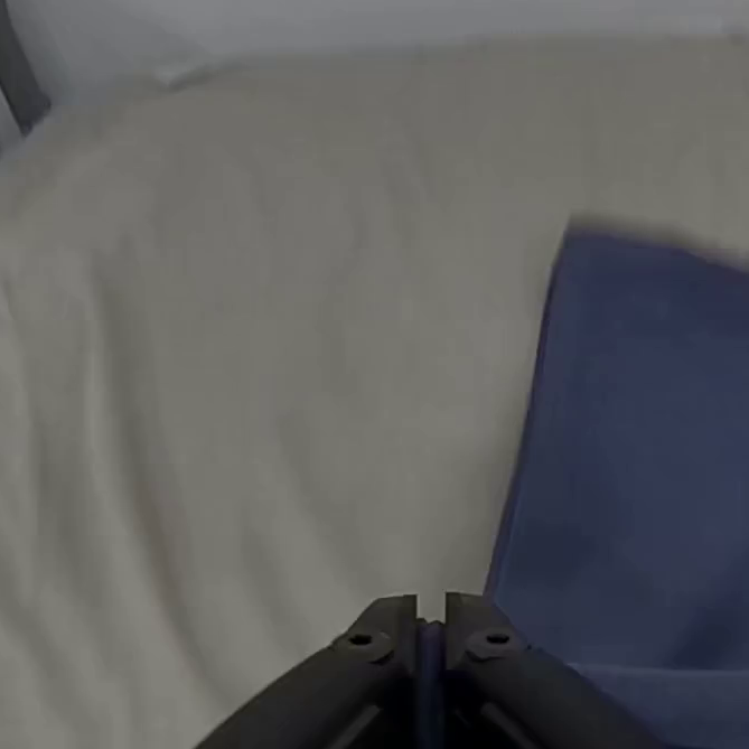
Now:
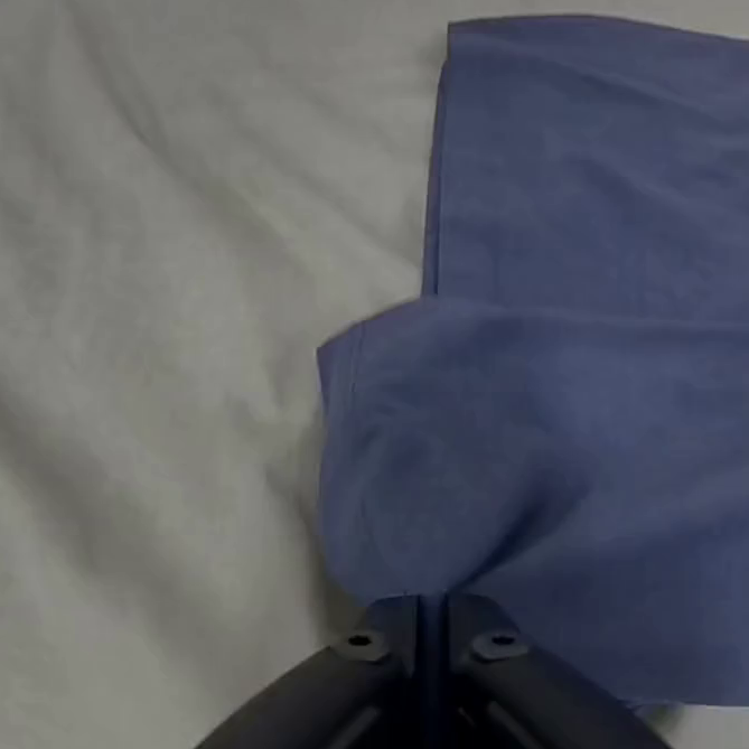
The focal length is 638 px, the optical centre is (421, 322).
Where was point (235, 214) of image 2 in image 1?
hidden
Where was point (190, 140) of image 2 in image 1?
[220, 615]
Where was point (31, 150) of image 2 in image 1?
[63, 564]
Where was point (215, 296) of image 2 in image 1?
out of view
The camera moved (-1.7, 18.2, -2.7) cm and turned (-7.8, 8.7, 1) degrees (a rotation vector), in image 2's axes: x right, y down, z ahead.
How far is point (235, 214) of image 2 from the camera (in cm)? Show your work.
In image 1: hidden, so can't triangulate
Depth by eye ≈ 24.5 cm
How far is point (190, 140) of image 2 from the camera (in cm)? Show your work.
In image 1: (220, 615)
Lens distortion: too large to triangulate
Depth by eye ≈ 28.0 cm
